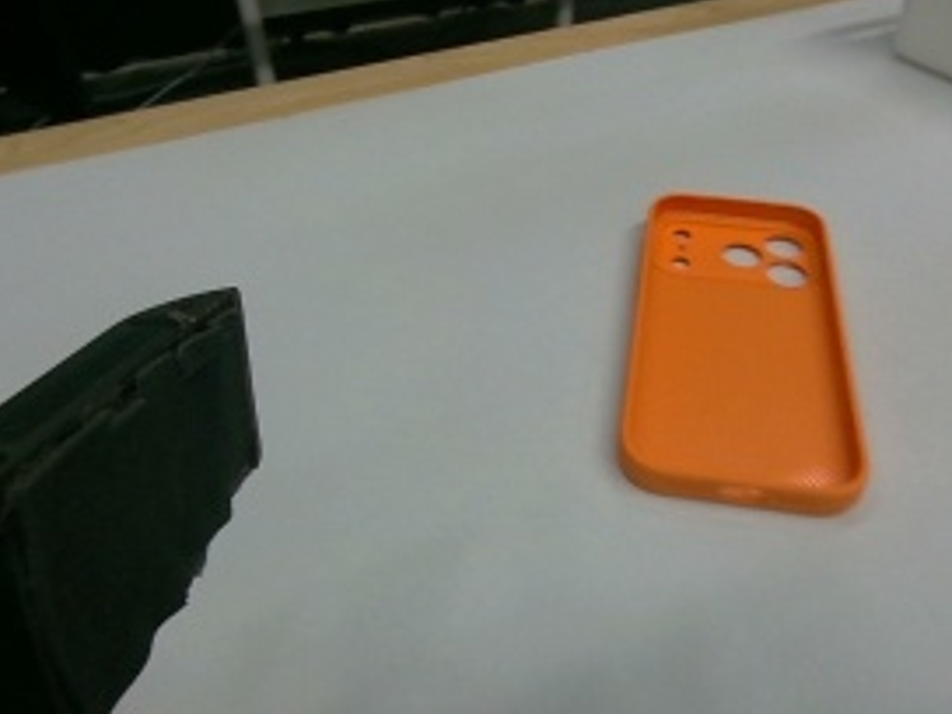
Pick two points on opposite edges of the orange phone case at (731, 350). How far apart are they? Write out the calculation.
Physical span ~ 7.6 cm
Edge pixels: (632, 339), (847, 364)
Span in the image = sqrt((847 - 632)**2 + (364 - 339)**2) = 216 px
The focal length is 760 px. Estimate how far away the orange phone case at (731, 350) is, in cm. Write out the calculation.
Depth = focal length * physical span / span in the image = 760 * 7.6 / 216 = 26.7 cm
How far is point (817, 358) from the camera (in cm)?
27.1
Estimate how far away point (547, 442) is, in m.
0.239
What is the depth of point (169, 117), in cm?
45.1
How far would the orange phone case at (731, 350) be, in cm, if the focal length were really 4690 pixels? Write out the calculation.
Depth = focal length * physical span / span in the image = 4690 * 7.6 / 216 = 165.0 cm
